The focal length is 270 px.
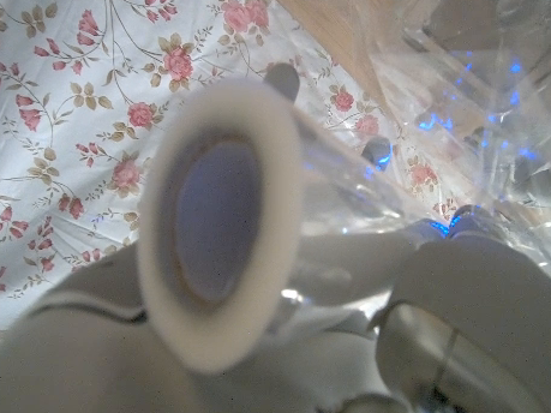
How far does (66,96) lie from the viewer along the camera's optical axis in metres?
0.590

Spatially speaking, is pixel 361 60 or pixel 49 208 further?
pixel 49 208

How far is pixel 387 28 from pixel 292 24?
24.6 centimetres

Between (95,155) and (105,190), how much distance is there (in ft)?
0.233

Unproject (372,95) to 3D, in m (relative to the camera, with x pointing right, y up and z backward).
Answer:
(0.249, 0.259, -0.656)

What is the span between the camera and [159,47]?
0.609 metres

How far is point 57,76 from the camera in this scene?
0.576 metres

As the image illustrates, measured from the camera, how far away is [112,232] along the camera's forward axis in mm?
623

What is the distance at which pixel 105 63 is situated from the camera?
593mm

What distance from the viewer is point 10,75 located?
1.862 ft

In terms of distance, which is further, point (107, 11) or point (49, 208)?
point (49, 208)

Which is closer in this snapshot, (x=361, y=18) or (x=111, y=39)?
(x=361, y=18)

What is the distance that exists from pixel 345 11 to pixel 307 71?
0.592ft

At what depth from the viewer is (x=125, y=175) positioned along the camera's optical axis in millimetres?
627

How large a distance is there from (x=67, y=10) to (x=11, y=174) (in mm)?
310

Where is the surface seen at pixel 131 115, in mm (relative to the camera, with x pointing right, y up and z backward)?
(-299, 177, -626)

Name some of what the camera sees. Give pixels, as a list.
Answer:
- film (501,135)

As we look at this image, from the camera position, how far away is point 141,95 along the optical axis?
620 mm
